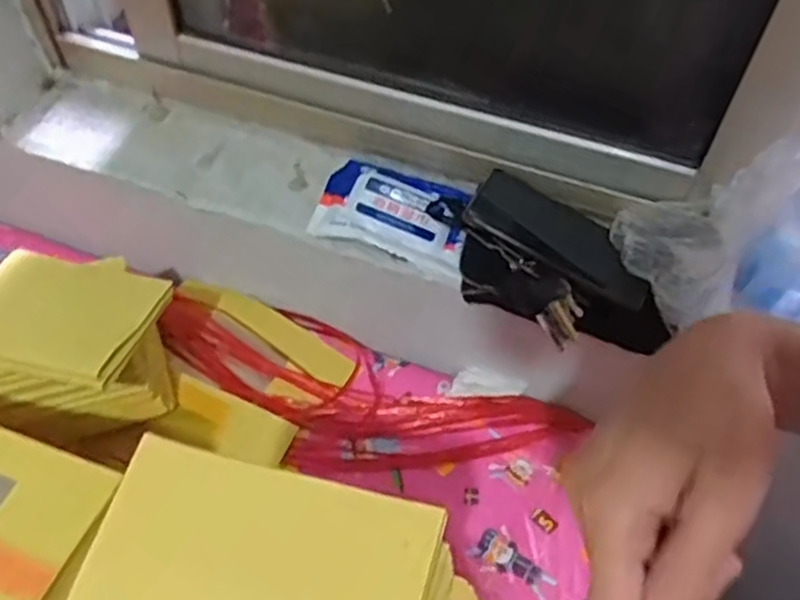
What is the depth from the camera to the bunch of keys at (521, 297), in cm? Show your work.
Edge pixels: (460, 255), (581, 317)
Actual span across the line of sight ≈ 11.8 cm
Span in the image = √((581 - 460)² + (317 - 255)²) = 136 px
Focal length ≈ 740 px
Distance from the camera = focal length × actual span / span in the image = 740 × 11.8 / 136 = 64.2 cm
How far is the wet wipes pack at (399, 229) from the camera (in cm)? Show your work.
Edge pixels: (323, 190), (464, 238)
Actual span across the line of sight ≈ 14.0 cm
Span in the image = √((464 - 323)² + (238 - 190)²) = 149 px
Distance from the camera = focal length × actual span / span in the image = 740 × 14.0 / 149 = 69.5 cm
